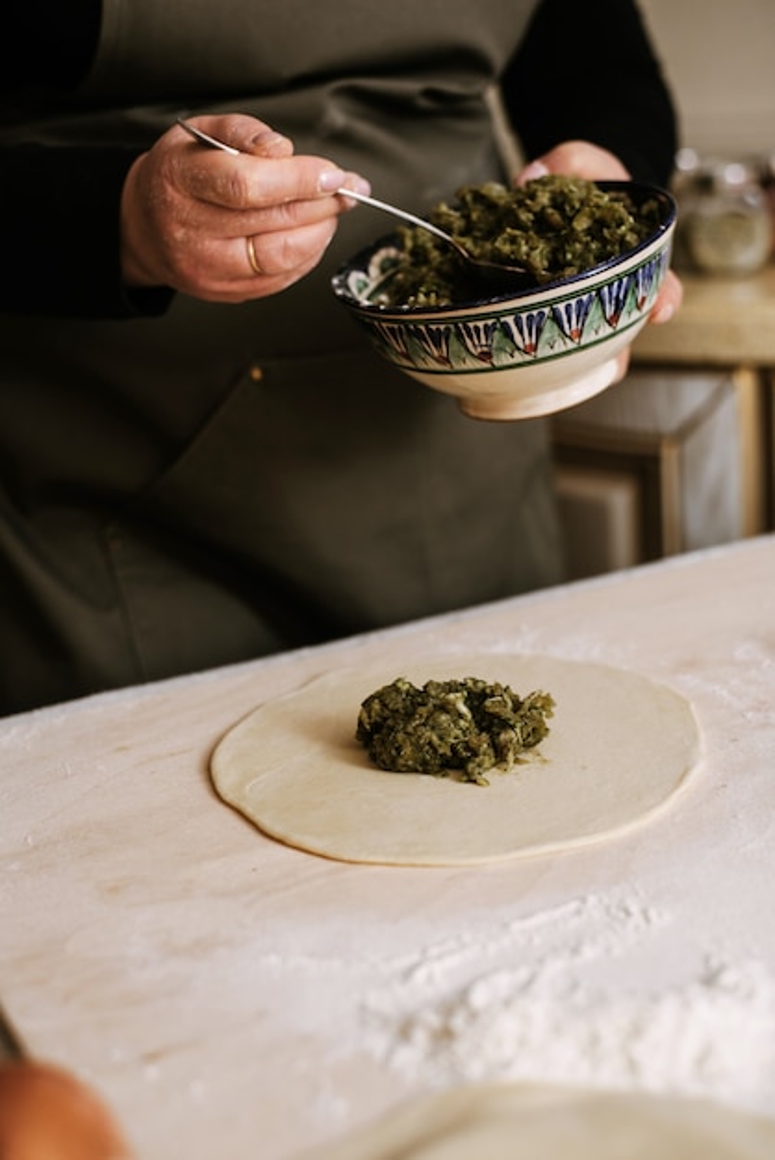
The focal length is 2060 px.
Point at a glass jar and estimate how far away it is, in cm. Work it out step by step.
Position in the image: (727, 219)
Edges: (720, 162), (733, 273)
Size in pixels = √((733 − 720)² + (273 − 162)²) = 112 px
True size ≈ 8.4 cm
Distance = focal length × true size / size in pixels = 2060 × 8.4 / 112 = 154.5 cm
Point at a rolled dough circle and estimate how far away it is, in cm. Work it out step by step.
Position in the image: (457, 818)
Edges: (215, 784), (698, 751)
Size in pixels = √((698 − 215)² + (784 − 751)²) = 484 px
True size ≈ 20.2 cm
Distance = focal length × true size / size in pixels = 2060 × 20.2 / 484 = 86.0 cm
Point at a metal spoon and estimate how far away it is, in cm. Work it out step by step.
Position in the image: (401, 214)
Edges: (178, 121), (527, 277)
Size in pixels = √((527 − 178)² + (277 − 121)²) = 382 px
True size ≈ 17.4 cm
Distance = focal length × true size / size in pixels = 2060 × 17.4 / 382 = 93.8 cm
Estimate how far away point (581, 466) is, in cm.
160.1
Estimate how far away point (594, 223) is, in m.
0.928
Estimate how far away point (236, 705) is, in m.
0.951
